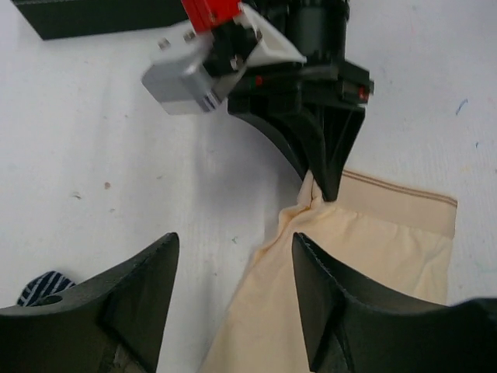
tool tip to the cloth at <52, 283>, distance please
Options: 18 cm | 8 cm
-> 18 cm
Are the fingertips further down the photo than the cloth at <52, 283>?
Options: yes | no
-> no
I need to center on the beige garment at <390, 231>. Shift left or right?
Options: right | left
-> right
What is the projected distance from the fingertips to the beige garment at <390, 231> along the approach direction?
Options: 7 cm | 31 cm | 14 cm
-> 7 cm
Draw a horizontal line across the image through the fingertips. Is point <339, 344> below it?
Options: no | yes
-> yes
